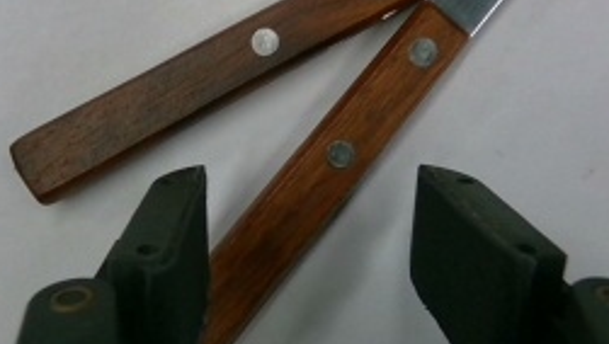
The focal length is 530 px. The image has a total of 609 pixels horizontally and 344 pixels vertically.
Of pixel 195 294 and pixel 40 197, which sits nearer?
pixel 195 294

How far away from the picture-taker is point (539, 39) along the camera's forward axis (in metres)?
0.12

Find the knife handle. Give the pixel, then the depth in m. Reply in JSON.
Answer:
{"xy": [326, 170], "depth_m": 0.117}

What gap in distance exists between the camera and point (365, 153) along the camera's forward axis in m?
0.12

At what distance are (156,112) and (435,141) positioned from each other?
0.208ft

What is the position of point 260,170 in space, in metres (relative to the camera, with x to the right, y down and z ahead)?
(-0.010, 0.000, 0.121)

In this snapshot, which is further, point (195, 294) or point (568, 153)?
point (568, 153)

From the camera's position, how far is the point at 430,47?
116 mm

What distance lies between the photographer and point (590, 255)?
0.12 metres

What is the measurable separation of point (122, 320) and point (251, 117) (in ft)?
0.21

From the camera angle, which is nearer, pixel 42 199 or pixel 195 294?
pixel 195 294

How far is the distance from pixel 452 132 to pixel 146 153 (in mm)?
71

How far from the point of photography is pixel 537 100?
12.4cm

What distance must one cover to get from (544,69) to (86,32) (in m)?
0.11

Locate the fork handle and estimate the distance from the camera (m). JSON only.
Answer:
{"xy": [217, 71], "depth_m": 0.115}

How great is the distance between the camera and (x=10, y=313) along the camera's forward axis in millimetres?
120

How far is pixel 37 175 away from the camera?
0.11 meters

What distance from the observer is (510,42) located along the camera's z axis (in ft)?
0.41

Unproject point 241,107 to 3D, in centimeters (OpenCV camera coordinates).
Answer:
(-1.5, -1.5, 12.1)
